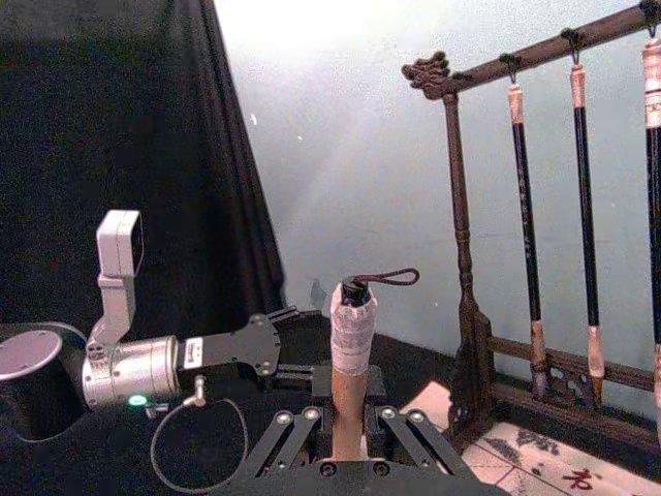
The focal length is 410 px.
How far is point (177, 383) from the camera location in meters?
0.365

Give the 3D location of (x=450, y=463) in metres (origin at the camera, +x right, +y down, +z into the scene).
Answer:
(0.034, 0.059, 0.111)

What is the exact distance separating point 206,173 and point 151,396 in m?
0.668

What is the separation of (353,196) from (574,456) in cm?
47.1

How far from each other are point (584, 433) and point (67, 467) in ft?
2.024

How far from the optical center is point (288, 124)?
812 mm

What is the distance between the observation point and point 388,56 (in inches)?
22.09

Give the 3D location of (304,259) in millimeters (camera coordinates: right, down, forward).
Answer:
(-52, 25, 886)

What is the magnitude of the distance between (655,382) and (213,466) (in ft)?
1.424

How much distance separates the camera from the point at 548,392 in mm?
331

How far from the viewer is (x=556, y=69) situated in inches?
15.35

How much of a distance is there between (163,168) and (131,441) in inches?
22.48

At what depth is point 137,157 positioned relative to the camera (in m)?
0.874

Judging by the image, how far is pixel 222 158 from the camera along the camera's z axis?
937mm

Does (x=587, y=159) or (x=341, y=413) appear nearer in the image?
(x=341, y=413)

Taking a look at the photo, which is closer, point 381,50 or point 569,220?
point 569,220

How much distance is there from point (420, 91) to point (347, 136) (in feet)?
0.548

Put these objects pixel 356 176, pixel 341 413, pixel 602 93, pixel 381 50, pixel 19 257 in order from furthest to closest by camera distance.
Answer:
pixel 19 257, pixel 356 176, pixel 381 50, pixel 602 93, pixel 341 413

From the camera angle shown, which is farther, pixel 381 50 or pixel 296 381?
pixel 381 50

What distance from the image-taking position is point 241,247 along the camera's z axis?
37.63 inches

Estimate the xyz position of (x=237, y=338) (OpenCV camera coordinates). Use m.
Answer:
(-0.089, 0.088, 0.397)

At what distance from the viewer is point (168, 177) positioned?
0.904 m

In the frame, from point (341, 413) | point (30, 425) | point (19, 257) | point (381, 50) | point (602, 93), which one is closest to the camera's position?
point (341, 413)
